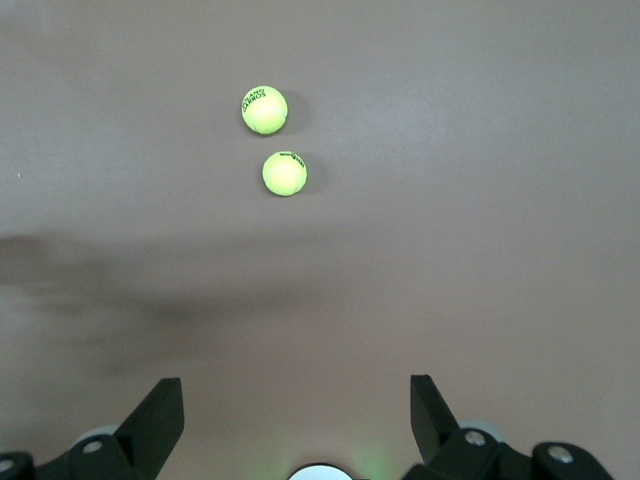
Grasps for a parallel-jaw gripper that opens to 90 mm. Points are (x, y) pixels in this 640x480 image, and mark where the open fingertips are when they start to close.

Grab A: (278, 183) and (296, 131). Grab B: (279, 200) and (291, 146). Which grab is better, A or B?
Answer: B

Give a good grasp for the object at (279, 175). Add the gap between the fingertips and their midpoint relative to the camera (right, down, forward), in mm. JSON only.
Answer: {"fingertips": [[282, 146], [288, 201]], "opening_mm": 85, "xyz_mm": [-57, -104, 601]}

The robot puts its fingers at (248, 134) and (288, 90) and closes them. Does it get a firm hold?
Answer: Yes

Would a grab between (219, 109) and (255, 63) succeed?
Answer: No

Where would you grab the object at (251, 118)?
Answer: [[248, 134], [284, 88]]

